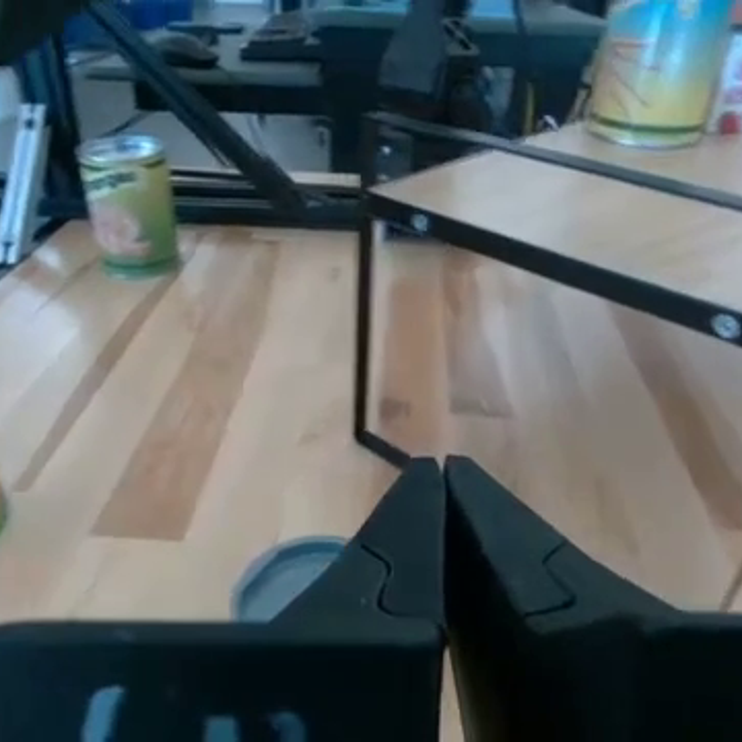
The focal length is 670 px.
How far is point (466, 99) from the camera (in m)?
0.571
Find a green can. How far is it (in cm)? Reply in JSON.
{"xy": [124, 163], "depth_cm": 51.0}
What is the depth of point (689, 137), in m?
0.394
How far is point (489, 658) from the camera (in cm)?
7.2
